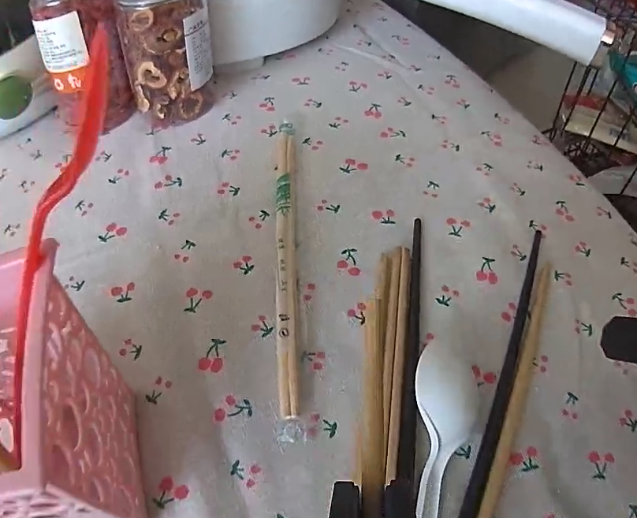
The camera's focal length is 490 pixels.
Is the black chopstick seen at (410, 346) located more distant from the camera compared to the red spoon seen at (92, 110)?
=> yes
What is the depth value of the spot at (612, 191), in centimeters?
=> 43.8 centimeters
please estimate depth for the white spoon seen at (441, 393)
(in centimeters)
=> 19.5 centimeters
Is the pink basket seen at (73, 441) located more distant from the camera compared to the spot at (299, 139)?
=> no
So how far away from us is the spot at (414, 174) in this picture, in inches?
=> 12.0 inches
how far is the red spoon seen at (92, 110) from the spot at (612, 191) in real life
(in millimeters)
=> 485 millimeters
